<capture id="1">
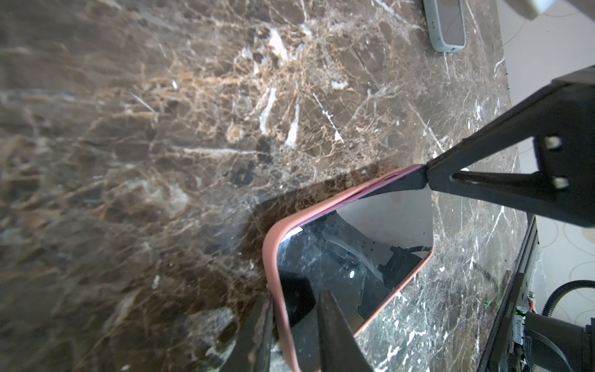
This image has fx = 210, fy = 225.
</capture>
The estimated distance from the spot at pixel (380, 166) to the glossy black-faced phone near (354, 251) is 69 millimeters.
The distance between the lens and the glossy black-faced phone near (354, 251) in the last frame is 116 millimeters.
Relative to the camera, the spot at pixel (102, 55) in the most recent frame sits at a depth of 71 millimeters.
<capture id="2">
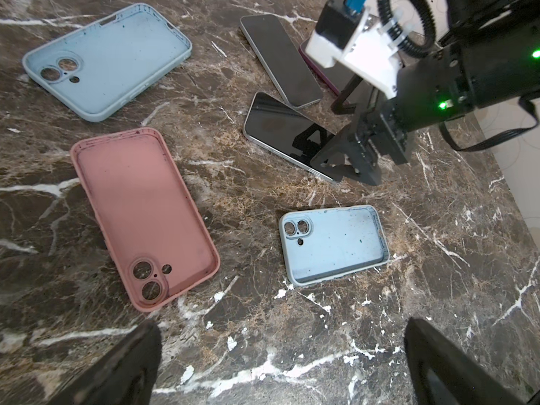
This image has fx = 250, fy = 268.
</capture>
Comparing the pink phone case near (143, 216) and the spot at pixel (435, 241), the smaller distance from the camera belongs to the pink phone case near (143, 216).
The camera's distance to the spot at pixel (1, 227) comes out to 192 millimeters.
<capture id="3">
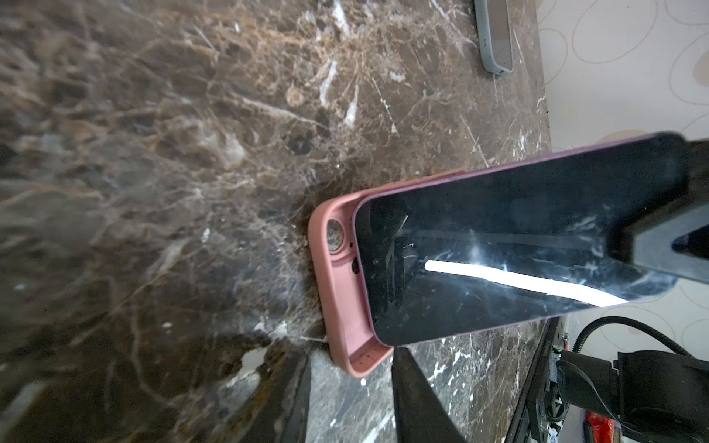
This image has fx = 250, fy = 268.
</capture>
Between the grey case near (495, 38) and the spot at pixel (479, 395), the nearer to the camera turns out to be the spot at pixel (479, 395).
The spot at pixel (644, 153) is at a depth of 105 millimeters.
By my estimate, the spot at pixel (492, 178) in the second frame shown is 510 millimeters from the camera.
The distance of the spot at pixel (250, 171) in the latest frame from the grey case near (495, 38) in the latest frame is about 289 millimeters.
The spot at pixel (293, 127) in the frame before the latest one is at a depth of 323 millimeters.
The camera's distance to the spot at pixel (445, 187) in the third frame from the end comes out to 152 millimeters.
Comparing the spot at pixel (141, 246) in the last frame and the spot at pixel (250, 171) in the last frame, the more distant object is the spot at pixel (250, 171) in the last frame.
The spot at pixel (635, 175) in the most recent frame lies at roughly 106 millimeters from the camera.
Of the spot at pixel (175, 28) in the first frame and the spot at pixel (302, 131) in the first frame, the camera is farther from the spot at pixel (302, 131) in the first frame.
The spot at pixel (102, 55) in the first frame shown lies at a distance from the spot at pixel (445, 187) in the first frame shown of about 198 millimeters.
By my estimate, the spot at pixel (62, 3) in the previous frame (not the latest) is 262 millimeters from the camera.
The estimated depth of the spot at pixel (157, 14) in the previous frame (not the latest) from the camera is 295 millimeters.
